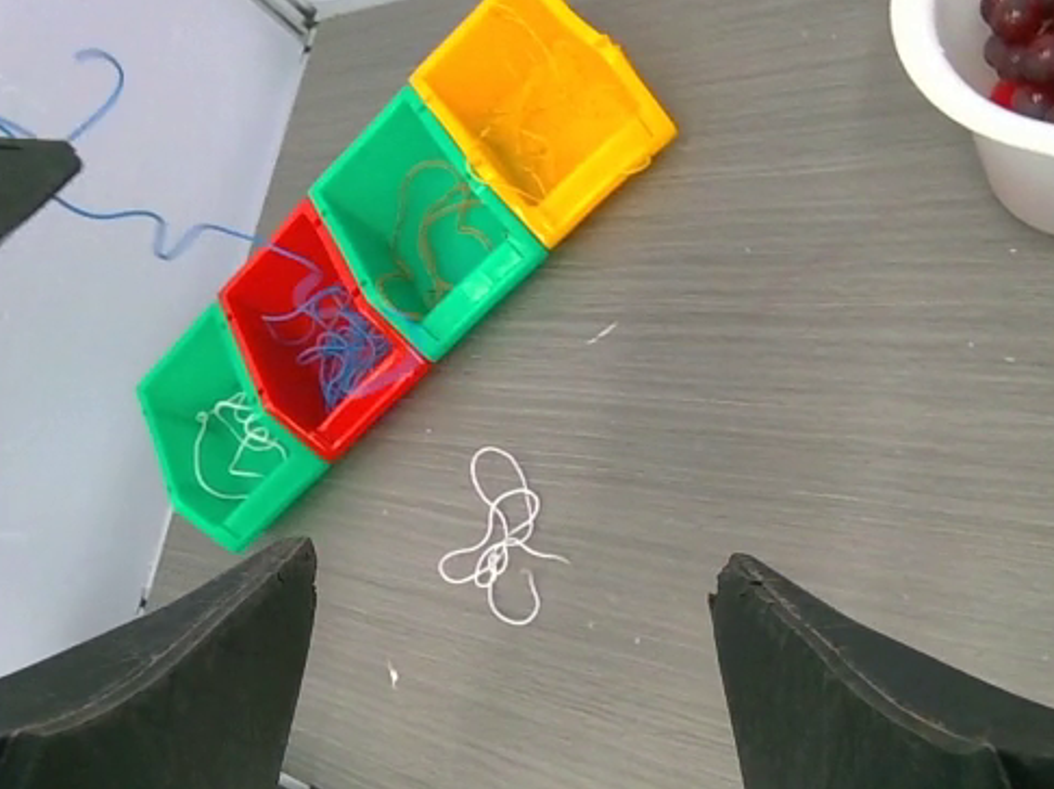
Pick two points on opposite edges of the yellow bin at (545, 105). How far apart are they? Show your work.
True span: about 12.2 cm
Edge pixels: (473, 169), (607, 40)
Apparent span = sqrt((607 - 473)^2 + (169 - 40)^2) = 186 px
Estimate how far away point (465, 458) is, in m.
0.64
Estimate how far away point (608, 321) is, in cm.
60.1
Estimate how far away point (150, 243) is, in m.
0.84
